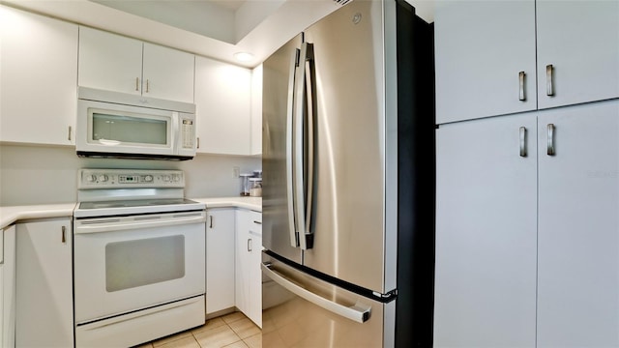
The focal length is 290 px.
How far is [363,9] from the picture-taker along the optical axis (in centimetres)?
102

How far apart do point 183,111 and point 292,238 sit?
5.18 ft

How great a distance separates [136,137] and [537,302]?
245 cm

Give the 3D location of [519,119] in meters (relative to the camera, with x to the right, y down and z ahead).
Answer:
(0.66, -0.17, 0.90)

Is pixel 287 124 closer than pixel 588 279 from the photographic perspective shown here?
No

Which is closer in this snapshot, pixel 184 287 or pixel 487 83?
pixel 487 83

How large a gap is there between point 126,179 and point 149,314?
105 cm

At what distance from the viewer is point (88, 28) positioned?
1975 millimetres

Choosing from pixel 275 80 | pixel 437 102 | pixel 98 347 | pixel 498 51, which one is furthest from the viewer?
pixel 98 347

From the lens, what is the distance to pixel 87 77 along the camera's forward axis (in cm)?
198

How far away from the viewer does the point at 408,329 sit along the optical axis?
3.64 feet

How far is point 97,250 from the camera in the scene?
1.72 metres

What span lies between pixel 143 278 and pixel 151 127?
110 cm

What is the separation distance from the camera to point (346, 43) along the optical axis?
107 centimetres

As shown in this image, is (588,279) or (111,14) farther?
(111,14)

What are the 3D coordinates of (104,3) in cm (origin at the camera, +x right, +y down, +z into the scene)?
(-127, -106, 178)

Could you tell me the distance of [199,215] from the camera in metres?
2.09

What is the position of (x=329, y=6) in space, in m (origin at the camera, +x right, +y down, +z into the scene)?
(0.12, -0.98, 1.68)

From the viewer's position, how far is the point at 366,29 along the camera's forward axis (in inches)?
39.9

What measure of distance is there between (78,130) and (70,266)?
856mm

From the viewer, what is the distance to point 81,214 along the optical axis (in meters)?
1.66

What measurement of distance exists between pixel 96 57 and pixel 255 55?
114 centimetres

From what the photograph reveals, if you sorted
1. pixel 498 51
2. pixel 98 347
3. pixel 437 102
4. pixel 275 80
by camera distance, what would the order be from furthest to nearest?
pixel 98 347 > pixel 275 80 > pixel 437 102 > pixel 498 51
